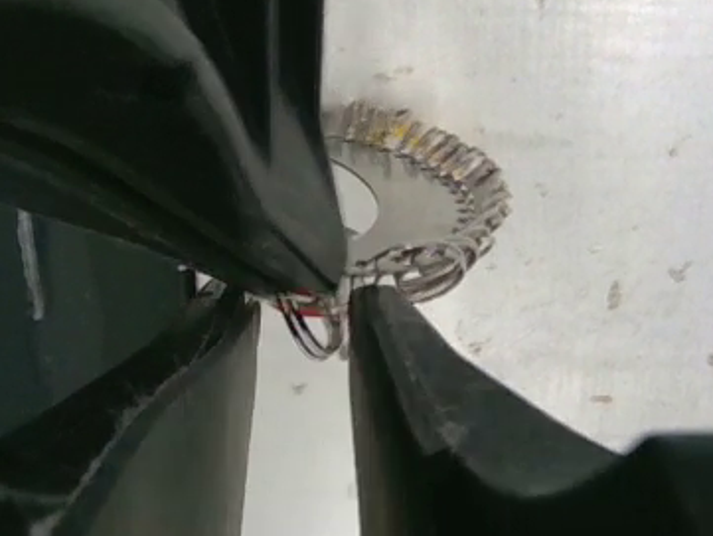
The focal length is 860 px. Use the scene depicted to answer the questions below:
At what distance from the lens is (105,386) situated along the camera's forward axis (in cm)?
9.5

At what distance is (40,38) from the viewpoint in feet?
0.189

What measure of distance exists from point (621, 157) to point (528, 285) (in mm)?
57

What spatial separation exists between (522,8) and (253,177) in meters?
0.208

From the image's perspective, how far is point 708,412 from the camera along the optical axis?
1.092 feet

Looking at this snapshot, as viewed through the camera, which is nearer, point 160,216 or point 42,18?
point 42,18

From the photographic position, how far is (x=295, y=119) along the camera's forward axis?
127 millimetres

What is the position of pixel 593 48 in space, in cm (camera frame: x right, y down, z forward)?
(8.0, -7.4, 28.8)

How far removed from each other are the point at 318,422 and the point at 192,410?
25.6 cm

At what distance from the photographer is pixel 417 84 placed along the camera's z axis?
0.977 ft

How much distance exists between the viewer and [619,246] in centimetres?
31.2

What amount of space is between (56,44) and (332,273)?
7.9cm

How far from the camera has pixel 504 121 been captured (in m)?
0.300

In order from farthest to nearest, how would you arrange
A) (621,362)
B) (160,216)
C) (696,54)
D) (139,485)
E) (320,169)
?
1. (621,362)
2. (696,54)
3. (320,169)
4. (160,216)
5. (139,485)

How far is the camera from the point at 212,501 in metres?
0.123

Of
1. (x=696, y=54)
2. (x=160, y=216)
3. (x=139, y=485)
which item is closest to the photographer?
(x=139, y=485)

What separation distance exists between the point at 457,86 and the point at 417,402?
221mm

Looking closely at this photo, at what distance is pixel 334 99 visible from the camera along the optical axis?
11.91 inches

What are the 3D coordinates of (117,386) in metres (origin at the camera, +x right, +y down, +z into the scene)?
(-0.026, 0.013, 0.094)

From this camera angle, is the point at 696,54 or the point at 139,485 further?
the point at 696,54

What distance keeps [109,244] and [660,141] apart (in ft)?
0.679

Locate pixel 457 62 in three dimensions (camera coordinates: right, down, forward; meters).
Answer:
(0.035, -0.071, 0.294)

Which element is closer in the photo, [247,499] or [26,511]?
[26,511]
